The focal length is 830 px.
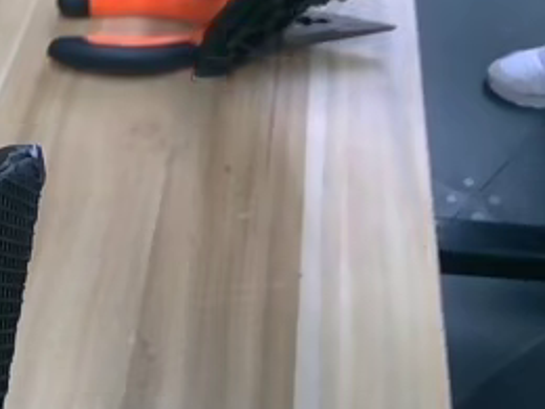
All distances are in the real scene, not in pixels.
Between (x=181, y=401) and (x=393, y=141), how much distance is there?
149 millimetres

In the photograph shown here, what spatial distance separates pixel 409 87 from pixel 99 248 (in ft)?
0.541

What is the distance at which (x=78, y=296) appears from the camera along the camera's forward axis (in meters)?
0.302

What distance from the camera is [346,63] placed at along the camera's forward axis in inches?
15.46

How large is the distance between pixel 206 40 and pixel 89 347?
147 mm

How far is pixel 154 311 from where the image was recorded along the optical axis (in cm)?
30.2

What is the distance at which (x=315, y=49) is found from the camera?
0.397 metres

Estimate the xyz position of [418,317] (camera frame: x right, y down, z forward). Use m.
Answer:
(0.053, 0.041, 0.314)

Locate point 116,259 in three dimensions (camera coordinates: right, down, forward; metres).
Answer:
(-0.058, 0.020, 0.313)

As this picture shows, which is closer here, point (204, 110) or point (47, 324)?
point (47, 324)

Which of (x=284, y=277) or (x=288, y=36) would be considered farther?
(x=288, y=36)

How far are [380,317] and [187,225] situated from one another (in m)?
0.081

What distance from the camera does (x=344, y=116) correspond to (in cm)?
37.1

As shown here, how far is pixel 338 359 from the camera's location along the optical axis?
300 millimetres

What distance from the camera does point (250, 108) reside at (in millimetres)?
368

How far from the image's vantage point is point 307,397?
0.953 feet

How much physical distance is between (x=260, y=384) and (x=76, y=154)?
0.401ft

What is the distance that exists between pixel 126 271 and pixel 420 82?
0.555ft

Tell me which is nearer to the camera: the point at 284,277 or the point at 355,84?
the point at 284,277

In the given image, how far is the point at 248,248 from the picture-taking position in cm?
32.3

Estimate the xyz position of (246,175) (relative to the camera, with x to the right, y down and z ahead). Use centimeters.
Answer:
(-1.1, -1.3, 34.4)
